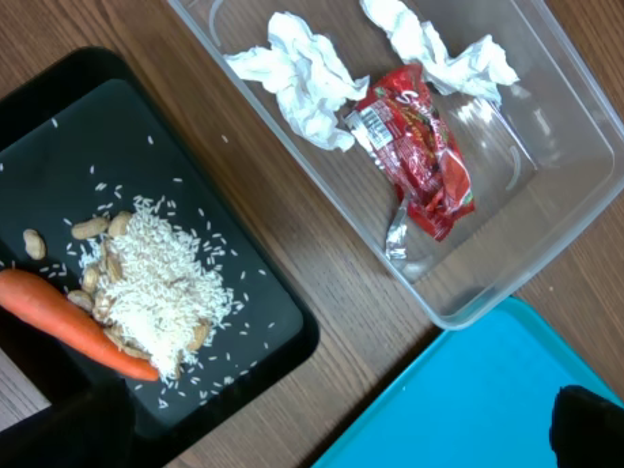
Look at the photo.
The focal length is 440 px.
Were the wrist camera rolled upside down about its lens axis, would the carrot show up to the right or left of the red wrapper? right
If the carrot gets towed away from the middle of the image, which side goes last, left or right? right
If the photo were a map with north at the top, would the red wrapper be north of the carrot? yes
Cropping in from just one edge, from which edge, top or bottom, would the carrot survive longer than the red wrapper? top
